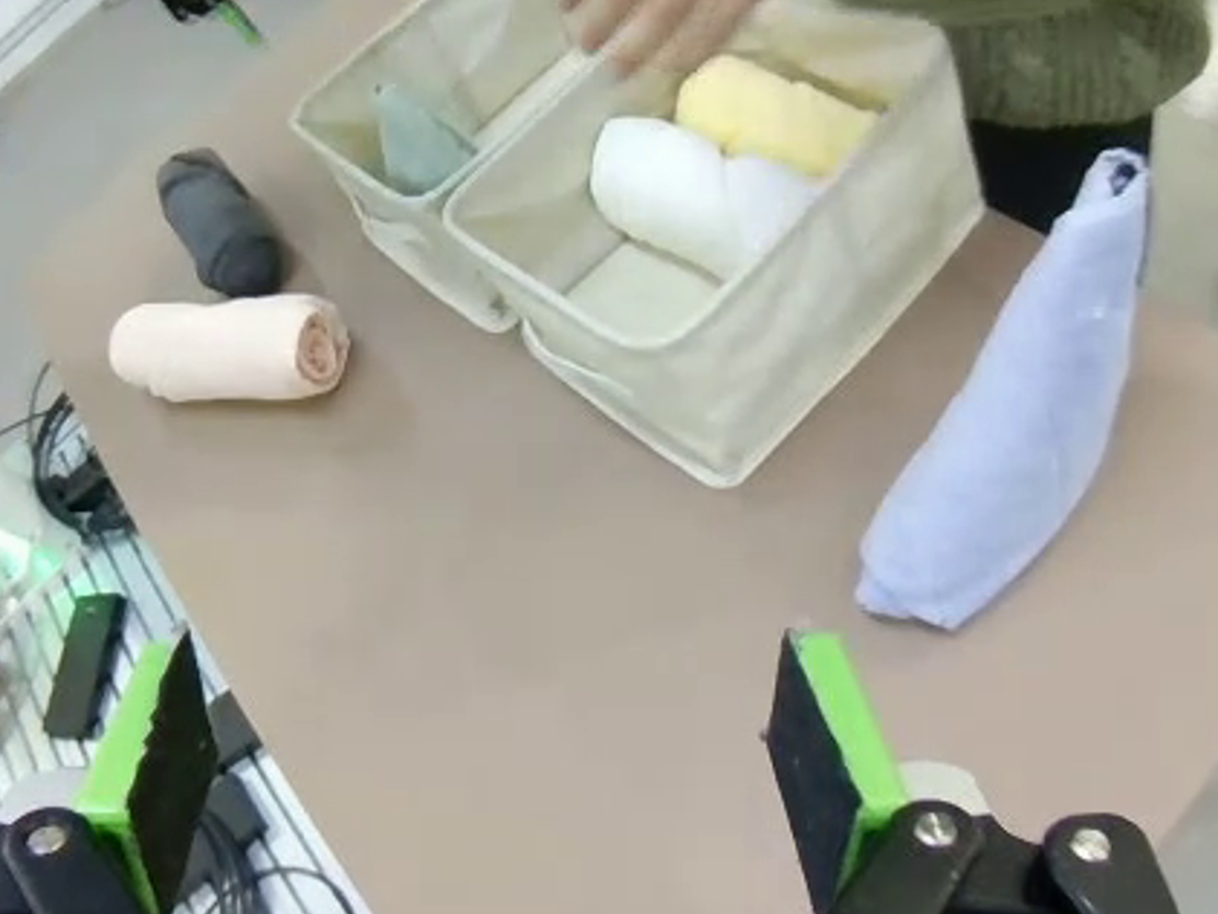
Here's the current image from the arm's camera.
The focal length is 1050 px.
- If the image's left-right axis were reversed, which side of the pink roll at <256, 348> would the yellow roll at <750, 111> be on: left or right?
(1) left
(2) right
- 1
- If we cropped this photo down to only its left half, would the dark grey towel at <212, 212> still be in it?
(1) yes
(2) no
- 1
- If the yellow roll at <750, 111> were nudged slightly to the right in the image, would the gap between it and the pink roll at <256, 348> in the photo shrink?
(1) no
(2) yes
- 1
